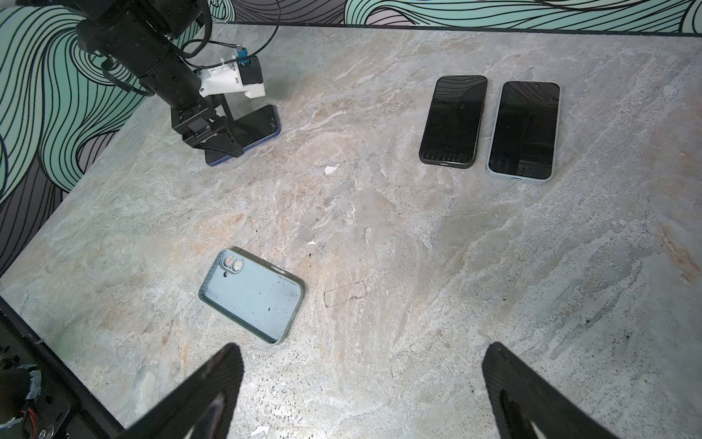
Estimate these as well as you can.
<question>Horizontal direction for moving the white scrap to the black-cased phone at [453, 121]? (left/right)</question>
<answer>Right</answer>
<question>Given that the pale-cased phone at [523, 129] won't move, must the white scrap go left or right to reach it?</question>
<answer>Right</answer>
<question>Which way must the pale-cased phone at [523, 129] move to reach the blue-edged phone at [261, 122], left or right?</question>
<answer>Left</answer>
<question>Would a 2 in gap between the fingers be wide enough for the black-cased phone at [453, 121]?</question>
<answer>No</answer>
